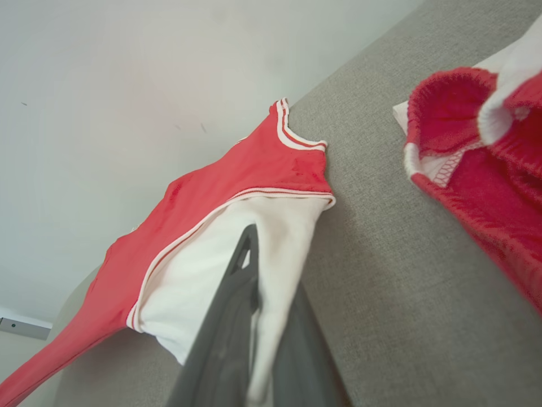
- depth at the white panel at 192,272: 15.0 cm
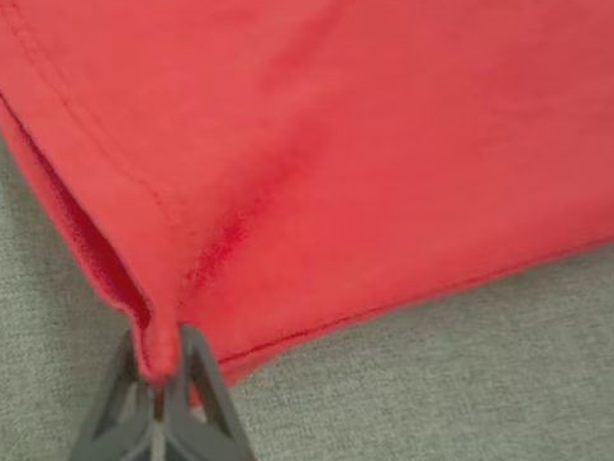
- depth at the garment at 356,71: 20.7 cm
